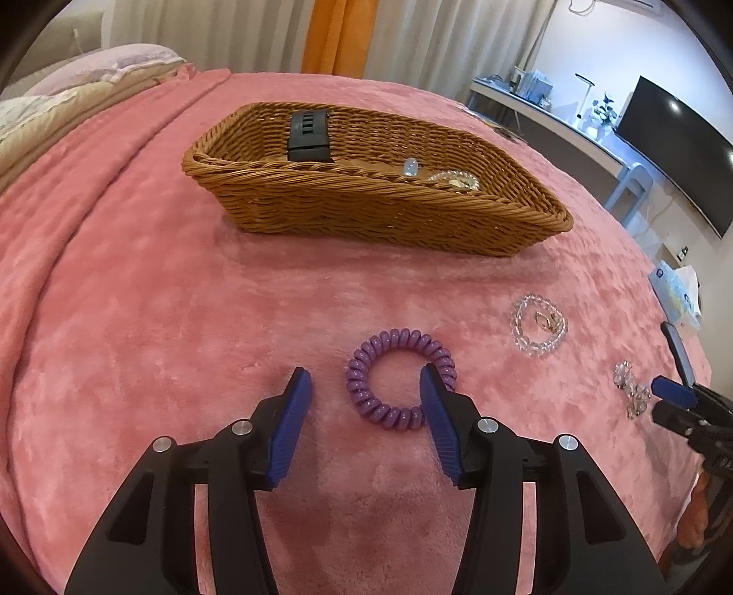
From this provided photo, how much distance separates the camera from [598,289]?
239mm

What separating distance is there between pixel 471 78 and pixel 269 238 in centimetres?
233.7

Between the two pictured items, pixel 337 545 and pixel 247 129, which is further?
pixel 247 129

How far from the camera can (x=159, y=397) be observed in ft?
0.317

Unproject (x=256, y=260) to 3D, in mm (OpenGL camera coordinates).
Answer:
(-67, 26, -161)

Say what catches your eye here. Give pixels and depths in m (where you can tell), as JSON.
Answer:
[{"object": "purple coil band", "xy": [401, 380]}, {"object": "tissue pack", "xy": [676, 293]}, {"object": "pink blanket", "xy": [183, 321], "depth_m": 0.124}, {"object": "clear bead bracelet", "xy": [539, 327]}, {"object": "wicker basket", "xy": [367, 206], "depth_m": 0.161}]

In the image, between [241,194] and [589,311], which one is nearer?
[241,194]

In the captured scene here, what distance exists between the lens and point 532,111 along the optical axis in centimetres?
119.2

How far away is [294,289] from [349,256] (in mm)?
45

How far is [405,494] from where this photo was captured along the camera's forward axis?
0.316ft

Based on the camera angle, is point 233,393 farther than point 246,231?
No

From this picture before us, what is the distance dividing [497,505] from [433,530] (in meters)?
0.063

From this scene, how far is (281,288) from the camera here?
0.152 meters

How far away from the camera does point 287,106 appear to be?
0.760ft

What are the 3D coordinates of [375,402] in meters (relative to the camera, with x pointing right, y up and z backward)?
(0.004, -0.043, -0.118)

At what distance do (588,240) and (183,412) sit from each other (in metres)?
0.494

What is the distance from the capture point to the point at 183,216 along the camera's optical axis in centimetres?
17.4

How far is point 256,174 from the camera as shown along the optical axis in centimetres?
12.0
